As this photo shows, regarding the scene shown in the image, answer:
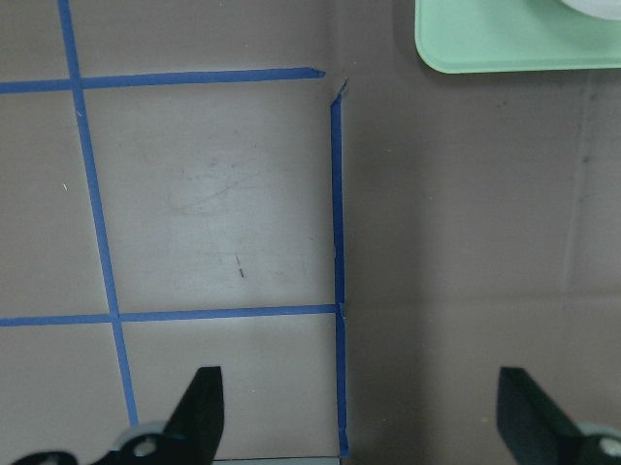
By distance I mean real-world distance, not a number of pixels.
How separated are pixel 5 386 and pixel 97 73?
0.368m

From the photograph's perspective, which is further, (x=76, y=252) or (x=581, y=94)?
(x=76, y=252)

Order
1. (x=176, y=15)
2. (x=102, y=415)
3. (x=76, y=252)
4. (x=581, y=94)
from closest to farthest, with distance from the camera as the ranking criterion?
1. (x=176, y=15)
2. (x=581, y=94)
3. (x=76, y=252)
4. (x=102, y=415)

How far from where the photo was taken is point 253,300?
485 millimetres

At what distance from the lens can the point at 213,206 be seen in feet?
1.493

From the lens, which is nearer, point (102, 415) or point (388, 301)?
point (388, 301)

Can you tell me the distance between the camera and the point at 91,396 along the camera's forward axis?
1.694 feet

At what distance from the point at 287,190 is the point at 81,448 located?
399 millimetres

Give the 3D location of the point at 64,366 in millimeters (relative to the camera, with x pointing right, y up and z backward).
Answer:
(-284, -150, -505)

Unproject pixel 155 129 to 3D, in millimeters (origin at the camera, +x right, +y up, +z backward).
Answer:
(-156, 99, -433)

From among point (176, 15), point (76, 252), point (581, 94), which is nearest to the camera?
point (176, 15)

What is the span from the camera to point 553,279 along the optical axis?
1.586 feet

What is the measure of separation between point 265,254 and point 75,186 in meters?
0.199

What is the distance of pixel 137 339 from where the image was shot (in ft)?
1.629

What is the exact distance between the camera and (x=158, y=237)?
0.464 meters

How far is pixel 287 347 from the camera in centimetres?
50.2

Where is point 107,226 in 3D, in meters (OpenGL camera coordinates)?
(-0.215, 0.006, -0.459)

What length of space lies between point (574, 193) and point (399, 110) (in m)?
0.199

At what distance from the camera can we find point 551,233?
46.9 centimetres

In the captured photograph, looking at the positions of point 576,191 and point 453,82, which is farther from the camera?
point 576,191

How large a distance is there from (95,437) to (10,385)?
11.3cm

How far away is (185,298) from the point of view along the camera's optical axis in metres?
0.483

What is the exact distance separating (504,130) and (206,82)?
288 mm
